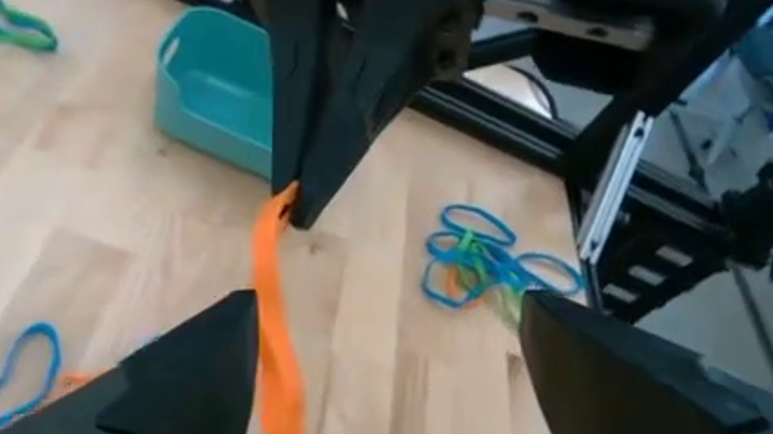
Prompt: If air were blown at the teal basket @ <213, 88> from the outside inward toward the photo's middle, which way would the teal basket @ <213, 88> be pushed, right or left?
Response: right

Prompt: Imagine wiping the image blank with a sideways stroke beginning at the left border. Does the teal basket @ <213, 88> vanish ahead of the centre point?
Response: yes

